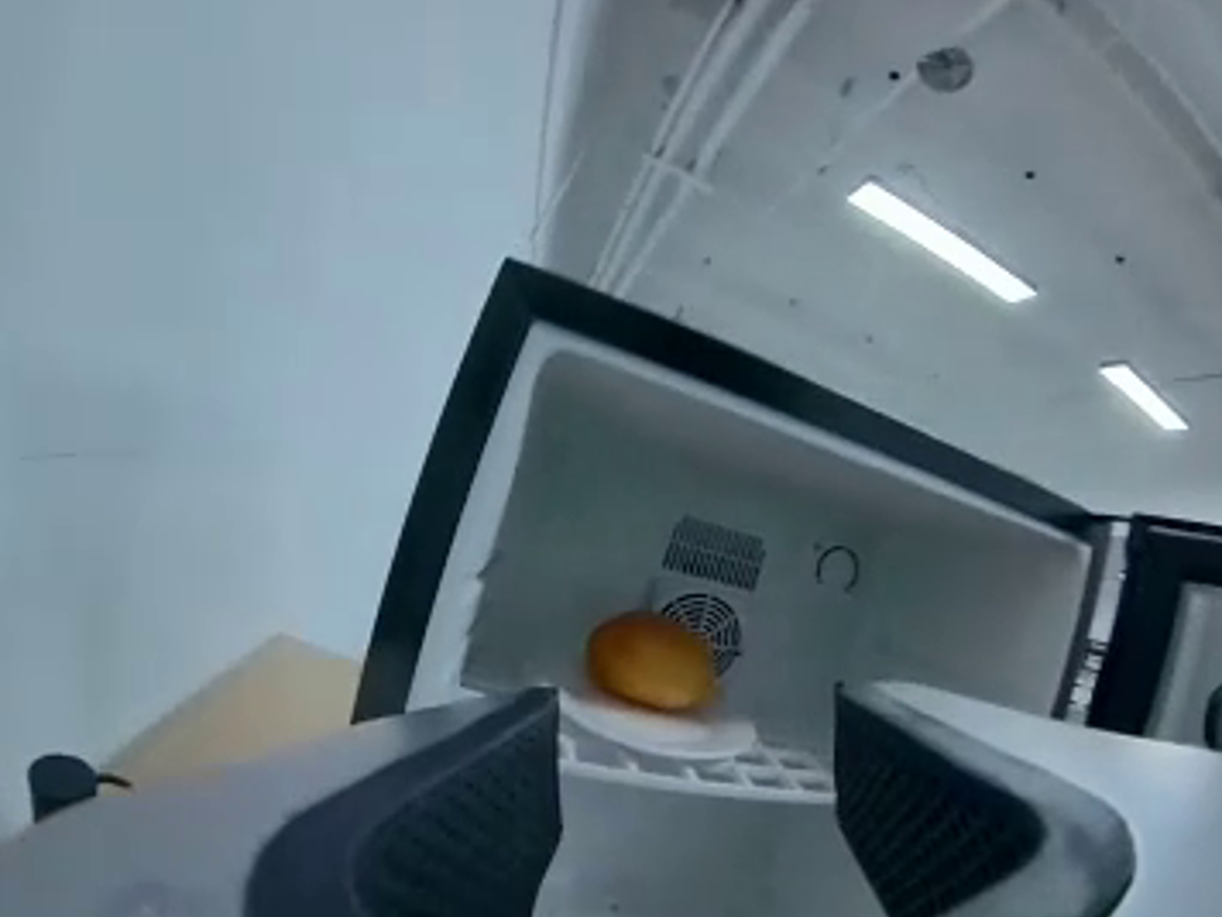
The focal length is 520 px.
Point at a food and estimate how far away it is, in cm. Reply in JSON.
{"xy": [647, 661], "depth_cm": 32.2}
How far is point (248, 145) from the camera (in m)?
0.31
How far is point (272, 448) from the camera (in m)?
0.53
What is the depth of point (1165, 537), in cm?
24.4
